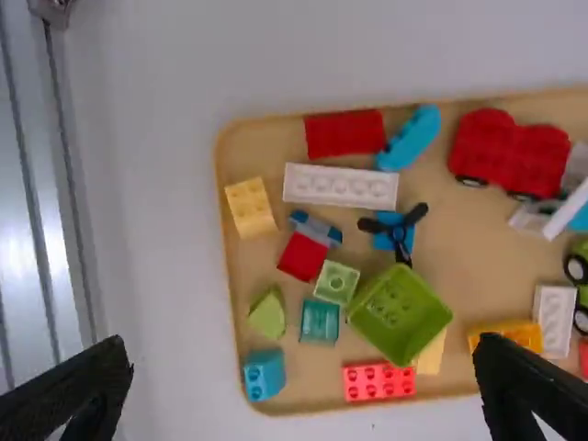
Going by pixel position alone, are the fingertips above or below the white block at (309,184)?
Below
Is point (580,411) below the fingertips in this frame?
Yep
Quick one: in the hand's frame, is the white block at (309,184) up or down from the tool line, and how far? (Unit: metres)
0.032 m down
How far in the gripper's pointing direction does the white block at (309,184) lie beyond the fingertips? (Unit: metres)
0.221 m
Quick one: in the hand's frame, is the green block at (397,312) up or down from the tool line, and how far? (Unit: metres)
0.129 m down
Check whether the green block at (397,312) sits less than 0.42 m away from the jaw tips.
Yep
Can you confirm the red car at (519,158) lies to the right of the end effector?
Yep
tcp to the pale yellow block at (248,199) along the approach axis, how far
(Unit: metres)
0.208 m
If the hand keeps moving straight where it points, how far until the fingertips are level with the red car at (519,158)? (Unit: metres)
0.218 m
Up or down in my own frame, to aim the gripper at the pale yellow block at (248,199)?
Down
